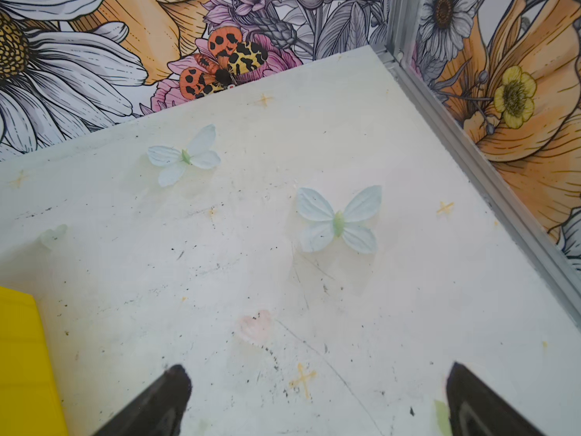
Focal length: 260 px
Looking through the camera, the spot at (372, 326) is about 23.9 centimetres away.
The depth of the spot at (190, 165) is 37.3 centimetres.
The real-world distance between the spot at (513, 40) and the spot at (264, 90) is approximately 32.2 centimetres.
